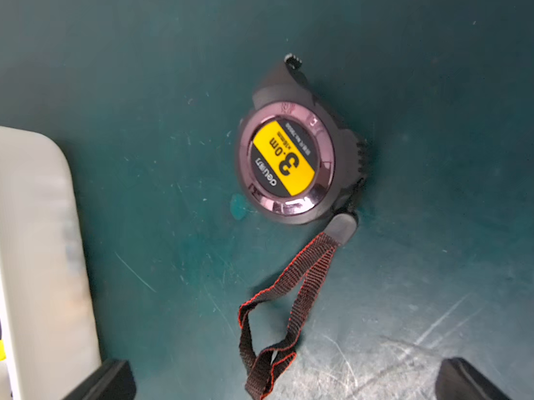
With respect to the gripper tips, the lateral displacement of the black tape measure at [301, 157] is 1.0 centimeters right.
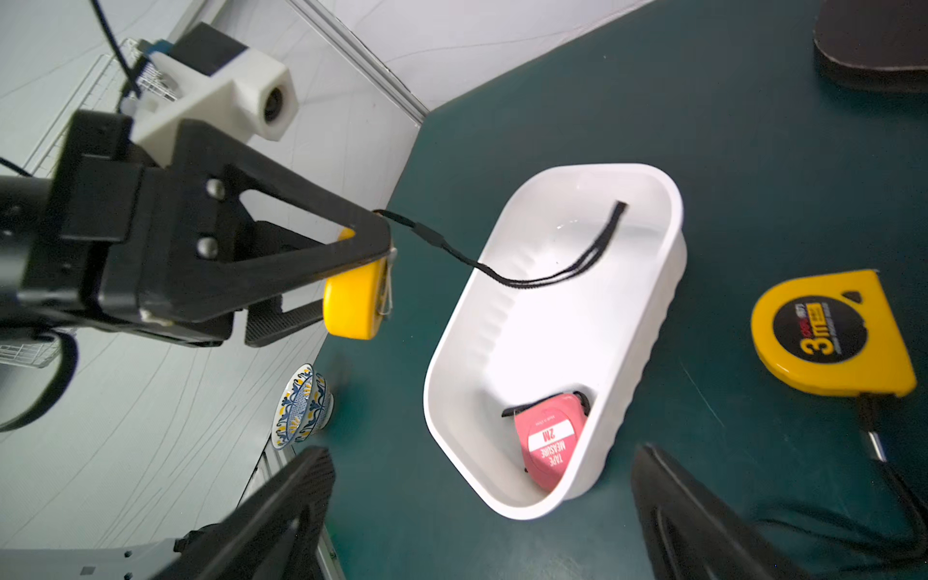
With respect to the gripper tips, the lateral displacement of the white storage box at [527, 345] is 5.2 centimeters right.
